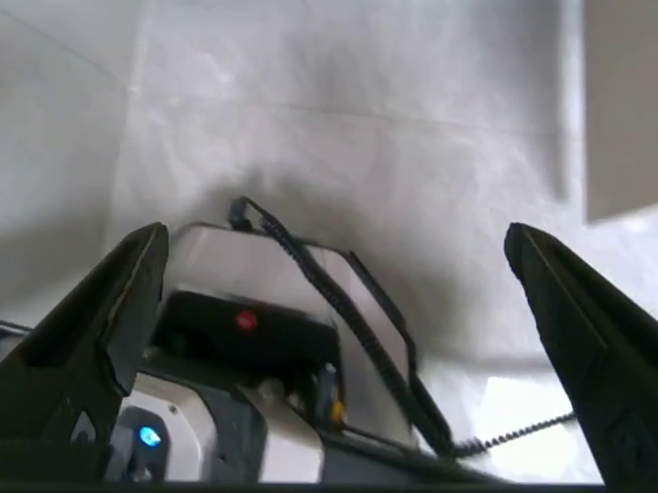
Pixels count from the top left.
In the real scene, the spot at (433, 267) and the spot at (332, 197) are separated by 22.7 cm, point to point.
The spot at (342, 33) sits 85.2 cm from the camera.
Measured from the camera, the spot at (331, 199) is 85.5 cm away.
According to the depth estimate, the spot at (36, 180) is 80.6 cm from the camera.
